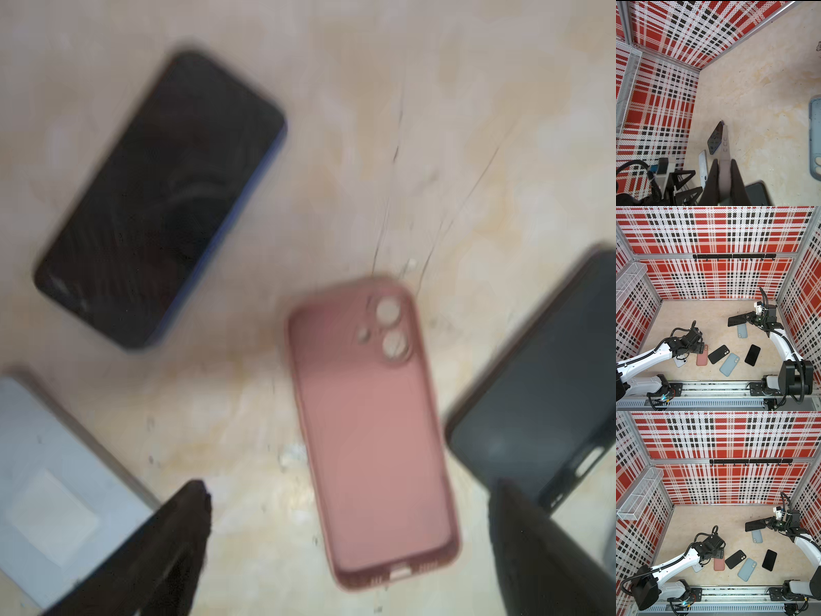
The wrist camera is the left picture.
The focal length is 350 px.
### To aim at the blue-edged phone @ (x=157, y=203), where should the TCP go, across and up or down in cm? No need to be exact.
10 cm to the left, then 5 cm up.

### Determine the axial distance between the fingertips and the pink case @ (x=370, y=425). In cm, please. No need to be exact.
Approximately 9 cm.

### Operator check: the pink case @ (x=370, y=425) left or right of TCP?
Right.

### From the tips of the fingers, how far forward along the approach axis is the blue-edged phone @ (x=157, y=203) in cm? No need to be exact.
Approximately 13 cm.

